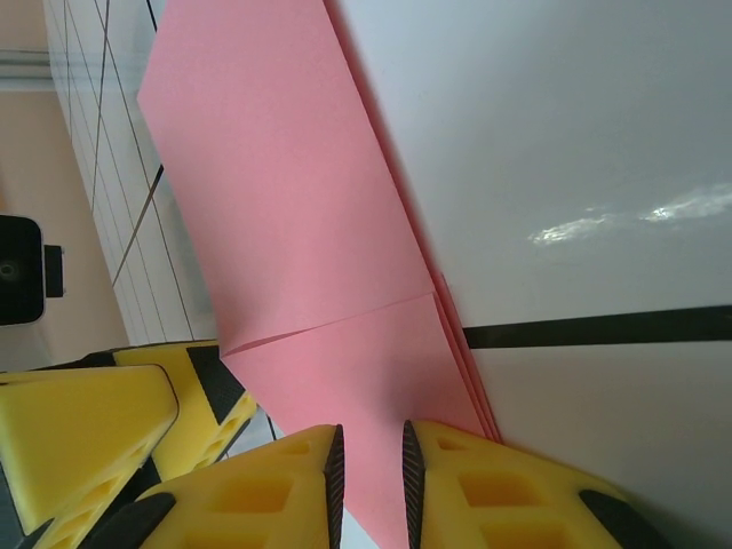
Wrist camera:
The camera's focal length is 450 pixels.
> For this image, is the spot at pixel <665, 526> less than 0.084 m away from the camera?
Yes
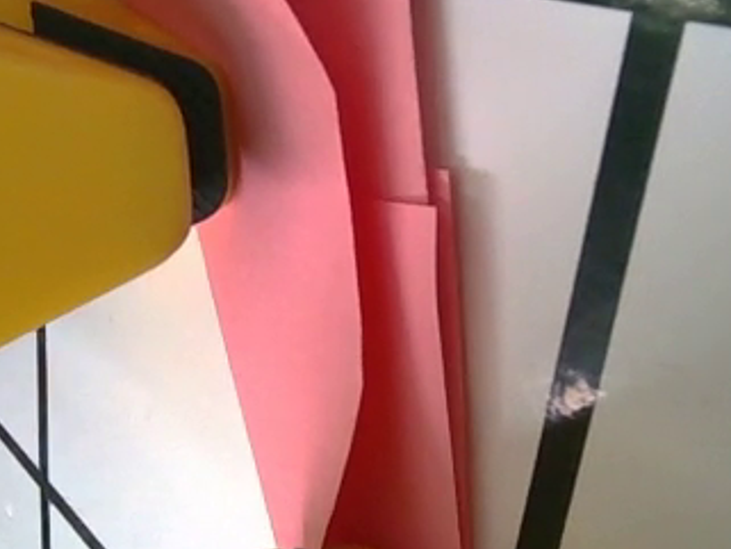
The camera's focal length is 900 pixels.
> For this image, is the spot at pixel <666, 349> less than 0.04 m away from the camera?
No
